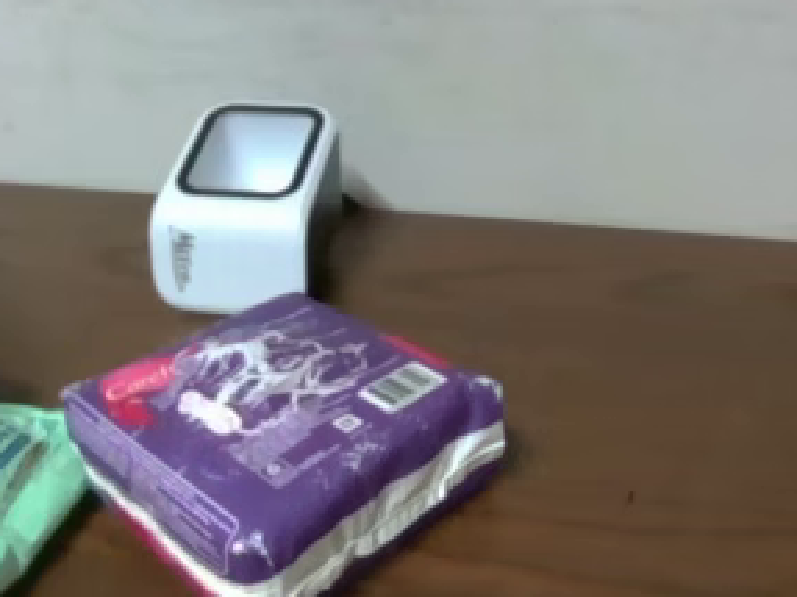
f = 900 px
- Which way should the camera turn, left or right, for the white barcode scanner to still be visible after whatever is at the centre of the current view has left the frame?
= left
- Suppose the white barcode scanner were placed in the purple pack's spot. Would it appear smaller in the camera image than it does now?
= no
- Which side edge, left or right, would the white barcode scanner leave the frame through if it took the longest horizontal path out?
= right
- If y coordinates were measured upward from the bottom edge of the photo, which of the white barcode scanner or the purple pack would have the smaller y?
= the purple pack
- Using a camera frame where z increases straight out from the lens, is the z value of the purple pack larger than that of the white barcode scanner?
= no
- Which of the white barcode scanner or the purple pack has the larger y coordinate if y increases downward in the image?
= the purple pack
